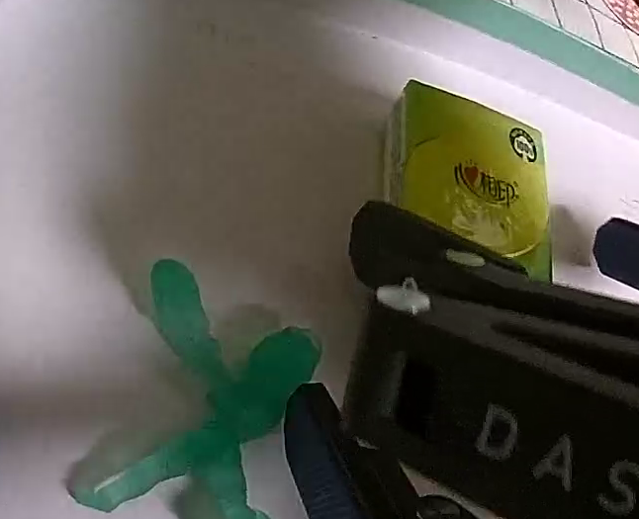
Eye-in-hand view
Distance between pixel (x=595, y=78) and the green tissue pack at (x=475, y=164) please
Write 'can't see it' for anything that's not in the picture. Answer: roughly 10.0 centimeters
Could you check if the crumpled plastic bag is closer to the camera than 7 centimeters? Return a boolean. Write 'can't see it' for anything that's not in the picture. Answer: can't see it
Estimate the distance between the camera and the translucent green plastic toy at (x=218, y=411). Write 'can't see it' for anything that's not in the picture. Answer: Depth: 13.7 centimeters.
